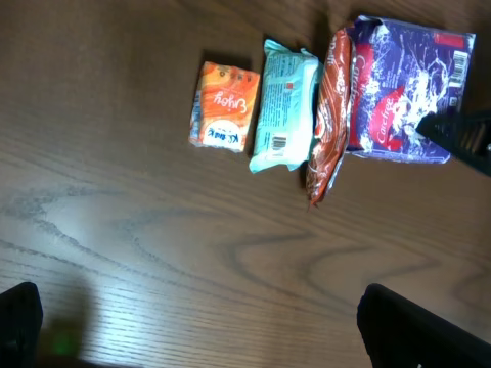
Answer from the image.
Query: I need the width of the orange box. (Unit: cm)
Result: About 5.5 cm
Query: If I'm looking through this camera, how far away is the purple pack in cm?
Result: About 30.4 cm
